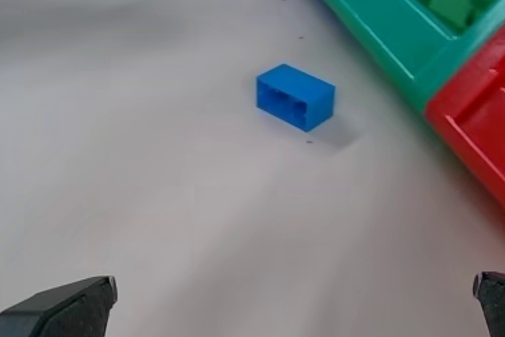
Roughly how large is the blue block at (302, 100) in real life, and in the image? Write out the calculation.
Actual span ≈ 3.7 cm
Edge pixels: (256, 79), (331, 114)
Span in the image = √((331 - 256)² + (114 - 79)²) = 83 px
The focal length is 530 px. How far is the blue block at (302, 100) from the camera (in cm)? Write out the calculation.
Distance = focal length × actual span / span in the image = 530 × 3.7 / 83 = 23.6 cm
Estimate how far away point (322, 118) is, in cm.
24.1
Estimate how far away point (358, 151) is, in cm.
22.8
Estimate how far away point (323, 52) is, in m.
0.288
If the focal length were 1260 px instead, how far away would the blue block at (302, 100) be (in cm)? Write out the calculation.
Distance = focal length × actual span / span in the image = 1260 × 3.7 / 83 = 56.2 cm
